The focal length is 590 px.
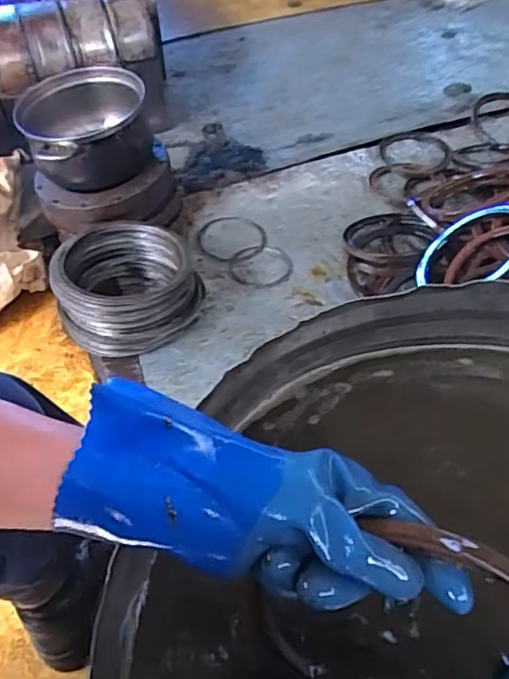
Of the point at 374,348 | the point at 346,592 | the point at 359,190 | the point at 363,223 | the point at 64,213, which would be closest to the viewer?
the point at 346,592

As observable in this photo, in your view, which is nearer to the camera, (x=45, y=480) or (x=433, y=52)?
(x=45, y=480)

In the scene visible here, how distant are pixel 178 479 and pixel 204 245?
2.888 feet

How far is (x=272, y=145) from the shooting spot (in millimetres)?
1449

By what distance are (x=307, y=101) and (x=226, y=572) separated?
4.971 ft

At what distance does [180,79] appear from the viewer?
177.9 cm

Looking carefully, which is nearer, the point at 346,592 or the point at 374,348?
the point at 346,592

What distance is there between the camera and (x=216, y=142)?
1.396m

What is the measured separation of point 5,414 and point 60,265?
61.7 cm

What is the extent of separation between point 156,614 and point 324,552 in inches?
8.33

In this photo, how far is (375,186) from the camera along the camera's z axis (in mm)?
1302

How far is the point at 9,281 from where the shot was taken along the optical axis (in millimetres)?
1007

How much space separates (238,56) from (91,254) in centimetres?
120.9

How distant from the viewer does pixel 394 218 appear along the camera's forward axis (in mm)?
1164

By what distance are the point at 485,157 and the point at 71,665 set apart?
1290mm

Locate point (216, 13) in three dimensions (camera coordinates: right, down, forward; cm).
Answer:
(-14.4, -123.5, 221.0)

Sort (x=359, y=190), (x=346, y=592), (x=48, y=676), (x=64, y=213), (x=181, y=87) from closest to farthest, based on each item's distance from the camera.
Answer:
(x=346, y=592)
(x=48, y=676)
(x=64, y=213)
(x=359, y=190)
(x=181, y=87)

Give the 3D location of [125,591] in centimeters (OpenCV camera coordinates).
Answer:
(-9.5, 18.4, 43.8)

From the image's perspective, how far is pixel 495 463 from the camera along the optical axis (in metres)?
0.530

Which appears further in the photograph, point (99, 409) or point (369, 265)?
point (369, 265)

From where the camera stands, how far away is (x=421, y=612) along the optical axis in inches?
17.62

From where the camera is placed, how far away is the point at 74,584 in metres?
0.655

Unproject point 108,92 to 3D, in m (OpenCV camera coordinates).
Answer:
(-0.278, -0.470, 1.111)
